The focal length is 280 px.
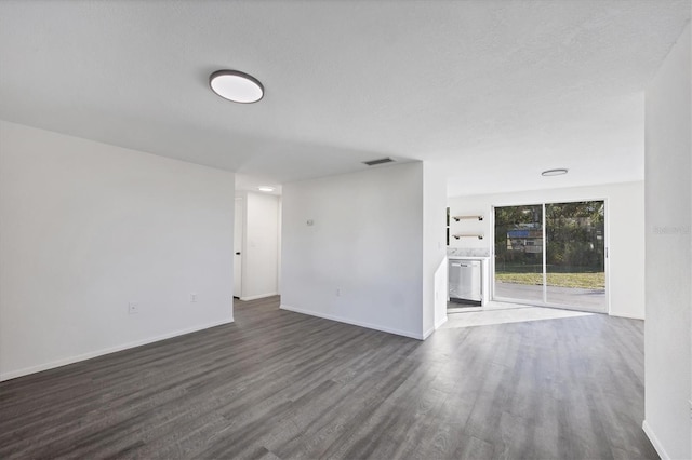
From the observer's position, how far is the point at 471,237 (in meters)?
6.49

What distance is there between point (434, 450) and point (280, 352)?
200 centimetres

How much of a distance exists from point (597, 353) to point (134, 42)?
512cm

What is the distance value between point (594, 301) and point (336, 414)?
5954 mm

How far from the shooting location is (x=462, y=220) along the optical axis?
6633 mm

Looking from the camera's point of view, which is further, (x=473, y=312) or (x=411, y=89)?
(x=473, y=312)

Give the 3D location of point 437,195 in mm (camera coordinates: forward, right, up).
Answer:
(4215, 1390, 518)

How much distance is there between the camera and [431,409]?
217 centimetres

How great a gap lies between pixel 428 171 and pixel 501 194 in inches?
127

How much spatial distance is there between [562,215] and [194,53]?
6.68 metres

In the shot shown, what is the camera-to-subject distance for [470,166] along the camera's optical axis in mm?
3965

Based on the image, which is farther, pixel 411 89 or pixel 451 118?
pixel 451 118

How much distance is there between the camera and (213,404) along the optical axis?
2.22 m

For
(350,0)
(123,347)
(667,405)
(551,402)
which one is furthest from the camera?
(123,347)

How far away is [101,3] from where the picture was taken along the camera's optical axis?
125 cm

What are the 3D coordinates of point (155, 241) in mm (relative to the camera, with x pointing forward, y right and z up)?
(3619, -2494, -148)

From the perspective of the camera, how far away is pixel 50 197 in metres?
2.83

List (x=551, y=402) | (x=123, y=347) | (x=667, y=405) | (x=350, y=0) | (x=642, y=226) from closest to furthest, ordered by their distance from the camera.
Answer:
1. (x=350, y=0)
2. (x=667, y=405)
3. (x=551, y=402)
4. (x=123, y=347)
5. (x=642, y=226)

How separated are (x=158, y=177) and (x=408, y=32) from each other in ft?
11.8

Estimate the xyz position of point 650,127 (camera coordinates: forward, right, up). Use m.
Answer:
(1.85, 2.03, 0.68)

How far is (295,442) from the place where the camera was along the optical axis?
181 cm

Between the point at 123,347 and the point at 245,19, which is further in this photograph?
the point at 123,347

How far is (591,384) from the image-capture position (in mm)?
2564
